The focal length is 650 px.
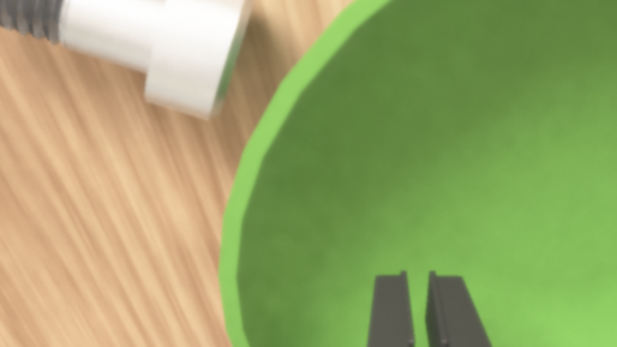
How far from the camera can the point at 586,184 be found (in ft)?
0.455

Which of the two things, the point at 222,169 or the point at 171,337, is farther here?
the point at 171,337

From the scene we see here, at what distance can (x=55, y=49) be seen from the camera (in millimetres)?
129

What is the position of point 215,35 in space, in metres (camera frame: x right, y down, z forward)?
(-0.015, -0.022, 0.103)

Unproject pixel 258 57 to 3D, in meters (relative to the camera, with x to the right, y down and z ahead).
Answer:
(-0.010, -0.023, 0.129)

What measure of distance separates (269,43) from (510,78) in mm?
48

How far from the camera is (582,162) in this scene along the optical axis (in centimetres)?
13.6

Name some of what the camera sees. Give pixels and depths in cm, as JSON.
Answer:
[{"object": "bowl", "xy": [493, 171], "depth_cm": 13.7}, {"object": "bolt", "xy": [115, 18], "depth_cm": 10.5}]

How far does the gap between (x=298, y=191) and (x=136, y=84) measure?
0.136 ft

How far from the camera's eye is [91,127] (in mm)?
139

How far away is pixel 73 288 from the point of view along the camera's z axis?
163 mm

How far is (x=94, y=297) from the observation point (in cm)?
16.5

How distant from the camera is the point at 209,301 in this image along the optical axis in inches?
6.49

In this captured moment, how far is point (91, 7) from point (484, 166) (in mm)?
83

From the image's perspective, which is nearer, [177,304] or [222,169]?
[222,169]

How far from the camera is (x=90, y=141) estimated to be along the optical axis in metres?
0.140

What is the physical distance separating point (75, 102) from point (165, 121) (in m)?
0.019
